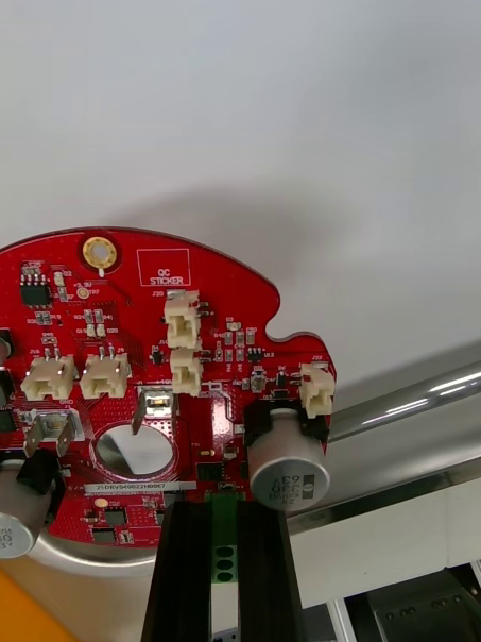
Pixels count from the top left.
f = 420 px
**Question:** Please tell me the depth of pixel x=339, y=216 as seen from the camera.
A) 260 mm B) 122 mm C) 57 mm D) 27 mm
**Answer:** B

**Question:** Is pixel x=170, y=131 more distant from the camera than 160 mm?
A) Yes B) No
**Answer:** B

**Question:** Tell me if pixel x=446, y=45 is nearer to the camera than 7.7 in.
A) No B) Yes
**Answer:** B

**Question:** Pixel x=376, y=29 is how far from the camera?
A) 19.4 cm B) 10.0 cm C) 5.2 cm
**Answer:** B

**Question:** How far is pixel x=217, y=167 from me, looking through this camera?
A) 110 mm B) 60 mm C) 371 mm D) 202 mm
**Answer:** A

